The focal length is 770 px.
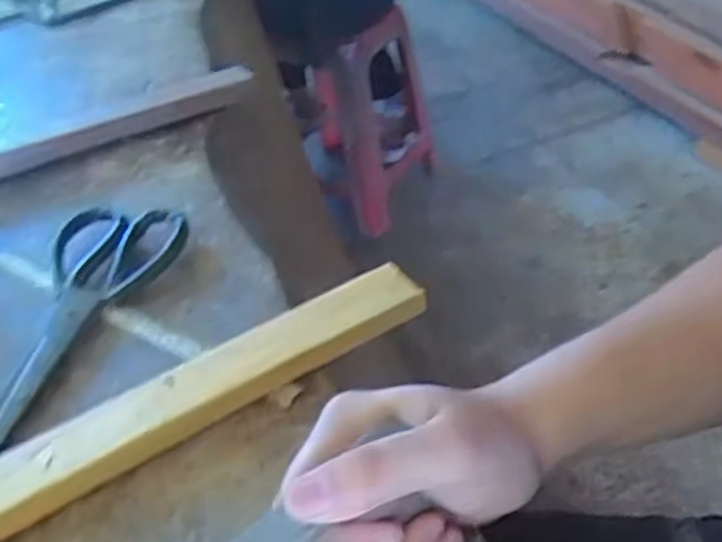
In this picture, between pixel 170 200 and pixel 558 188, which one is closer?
pixel 170 200

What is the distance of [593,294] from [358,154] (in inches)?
29.08

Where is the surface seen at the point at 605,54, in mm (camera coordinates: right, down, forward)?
(701, -623, 2173)

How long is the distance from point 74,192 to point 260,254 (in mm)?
231

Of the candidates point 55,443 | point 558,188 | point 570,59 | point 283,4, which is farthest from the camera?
point 570,59

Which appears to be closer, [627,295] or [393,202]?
[627,295]

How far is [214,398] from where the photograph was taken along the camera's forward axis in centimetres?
46.8

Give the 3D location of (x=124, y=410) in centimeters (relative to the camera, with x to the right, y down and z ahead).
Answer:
(-13.8, 8.2, 46.0)

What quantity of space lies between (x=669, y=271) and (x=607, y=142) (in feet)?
1.816

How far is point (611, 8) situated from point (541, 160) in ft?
1.523

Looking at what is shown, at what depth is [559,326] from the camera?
5.060ft

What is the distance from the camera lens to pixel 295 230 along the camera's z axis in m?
0.678

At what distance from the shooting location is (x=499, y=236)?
1756mm

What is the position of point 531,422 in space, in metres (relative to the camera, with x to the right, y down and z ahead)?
(0.073, 0.064, 0.324)

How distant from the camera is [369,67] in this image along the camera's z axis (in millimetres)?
1670

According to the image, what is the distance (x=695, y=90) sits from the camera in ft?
6.363

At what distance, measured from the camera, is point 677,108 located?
1986mm

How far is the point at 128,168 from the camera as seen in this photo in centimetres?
73.3

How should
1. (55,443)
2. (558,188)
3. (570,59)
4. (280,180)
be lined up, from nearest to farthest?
(55,443)
(280,180)
(558,188)
(570,59)

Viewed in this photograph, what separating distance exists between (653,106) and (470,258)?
777 millimetres

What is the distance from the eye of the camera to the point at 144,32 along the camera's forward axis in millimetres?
1021

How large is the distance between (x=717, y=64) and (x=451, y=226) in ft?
2.431

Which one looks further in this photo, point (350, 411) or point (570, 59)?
point (570, 59)
